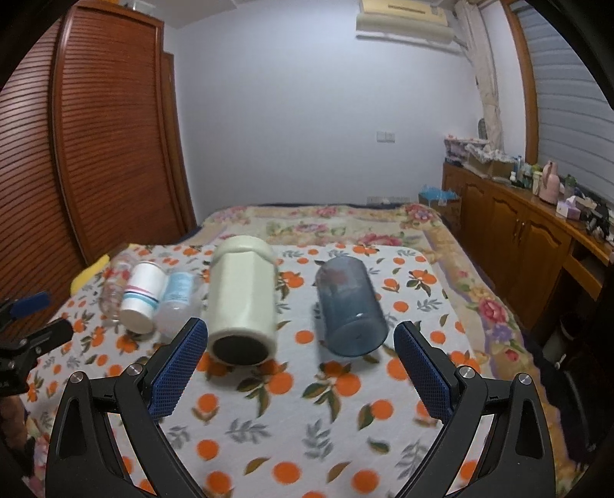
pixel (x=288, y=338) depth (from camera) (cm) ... 25.8
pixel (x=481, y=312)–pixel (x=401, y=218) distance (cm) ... 76.0
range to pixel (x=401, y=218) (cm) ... 121.7
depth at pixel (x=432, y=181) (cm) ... 196.7
